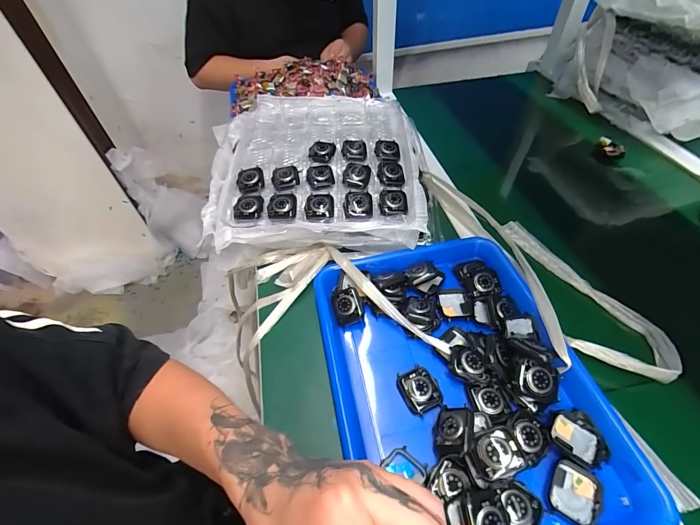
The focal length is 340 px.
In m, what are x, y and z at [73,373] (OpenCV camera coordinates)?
(-0.218, 0.088, 0.268)

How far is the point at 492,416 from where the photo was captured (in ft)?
1.097

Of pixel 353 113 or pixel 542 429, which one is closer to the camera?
pixel 542 429

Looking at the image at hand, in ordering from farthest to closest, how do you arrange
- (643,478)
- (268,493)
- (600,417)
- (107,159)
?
1. (107,159)
2. (600,417)
3. (643,478)
4. (268,493)

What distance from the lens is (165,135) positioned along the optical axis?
4.742 feet

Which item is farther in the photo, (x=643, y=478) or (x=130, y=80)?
(x=130, y=80)

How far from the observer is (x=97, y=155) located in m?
1.101

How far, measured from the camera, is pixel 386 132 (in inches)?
21.81

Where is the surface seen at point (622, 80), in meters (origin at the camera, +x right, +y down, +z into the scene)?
(0.511, -0.342, 0.649)

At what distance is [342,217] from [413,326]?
167 mm

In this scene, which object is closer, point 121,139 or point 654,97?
point 654,97

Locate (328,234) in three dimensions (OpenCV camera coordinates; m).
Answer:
(-0.029, -0.037, 0.455)

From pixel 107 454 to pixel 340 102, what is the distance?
0.583 meters

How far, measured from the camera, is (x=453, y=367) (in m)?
0.356

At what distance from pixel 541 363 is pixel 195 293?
1354 mm

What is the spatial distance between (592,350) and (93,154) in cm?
138.2

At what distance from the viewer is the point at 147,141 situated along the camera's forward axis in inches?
58.63

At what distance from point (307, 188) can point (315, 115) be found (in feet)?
0.611

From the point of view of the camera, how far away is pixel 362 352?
394 mm

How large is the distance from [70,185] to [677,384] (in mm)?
1945

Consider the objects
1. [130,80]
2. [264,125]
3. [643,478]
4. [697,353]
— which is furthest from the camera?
[130,80]

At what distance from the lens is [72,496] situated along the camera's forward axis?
23.5cm

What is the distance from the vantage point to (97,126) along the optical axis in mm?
1082
